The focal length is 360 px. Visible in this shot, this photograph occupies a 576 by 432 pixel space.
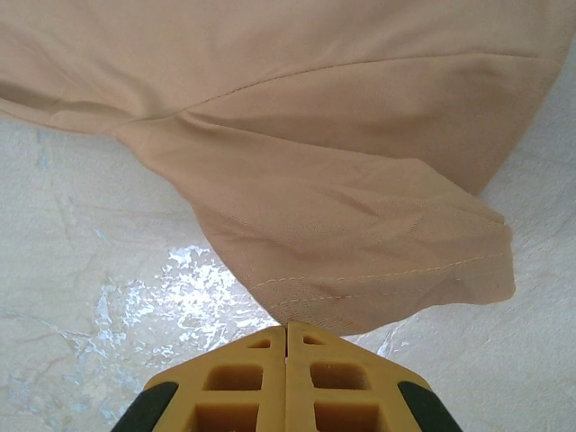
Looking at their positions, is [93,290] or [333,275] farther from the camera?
[93,290]

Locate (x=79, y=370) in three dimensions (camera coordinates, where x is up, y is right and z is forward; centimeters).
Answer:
(-8.4, -11.0, 18.8)

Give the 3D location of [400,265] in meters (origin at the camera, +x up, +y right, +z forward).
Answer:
(-0.020, 0.044, 0.135)

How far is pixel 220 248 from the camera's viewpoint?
15.1 cm

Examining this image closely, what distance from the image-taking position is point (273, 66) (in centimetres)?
14.6

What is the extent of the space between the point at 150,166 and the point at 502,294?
16.1 cm

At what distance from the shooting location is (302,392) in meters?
0.061

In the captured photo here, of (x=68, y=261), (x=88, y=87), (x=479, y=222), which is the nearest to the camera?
(x=479, y=222)

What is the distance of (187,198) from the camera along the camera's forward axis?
0.495 feet

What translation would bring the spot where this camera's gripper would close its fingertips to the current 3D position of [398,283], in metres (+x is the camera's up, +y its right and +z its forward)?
(0.007, 0.042, 0.040)

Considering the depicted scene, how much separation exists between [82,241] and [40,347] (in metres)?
0.067

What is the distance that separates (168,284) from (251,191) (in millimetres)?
68

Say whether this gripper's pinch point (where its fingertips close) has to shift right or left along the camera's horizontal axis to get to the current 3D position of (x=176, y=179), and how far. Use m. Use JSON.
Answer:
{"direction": "left", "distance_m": 0.047}

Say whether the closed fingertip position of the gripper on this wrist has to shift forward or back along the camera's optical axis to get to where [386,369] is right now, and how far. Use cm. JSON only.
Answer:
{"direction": "back", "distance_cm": 2.5}

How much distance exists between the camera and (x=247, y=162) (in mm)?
149

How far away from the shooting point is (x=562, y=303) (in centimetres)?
15.1

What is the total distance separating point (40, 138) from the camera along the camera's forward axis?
167mm

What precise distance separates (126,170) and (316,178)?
0.090 metres

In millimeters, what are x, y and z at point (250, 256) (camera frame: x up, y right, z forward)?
(-17, -14, 143)

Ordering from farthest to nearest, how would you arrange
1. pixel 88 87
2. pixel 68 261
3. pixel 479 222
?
pixel 68 261, pixel 88 87, pixel 479 222

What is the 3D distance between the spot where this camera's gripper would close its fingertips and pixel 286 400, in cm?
3.4

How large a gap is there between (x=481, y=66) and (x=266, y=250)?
0.110 m

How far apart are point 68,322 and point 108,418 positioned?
2.25 inches

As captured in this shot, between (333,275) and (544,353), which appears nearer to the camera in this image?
(333,275)

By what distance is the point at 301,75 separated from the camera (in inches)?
5.69

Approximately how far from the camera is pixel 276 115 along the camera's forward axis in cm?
14.8
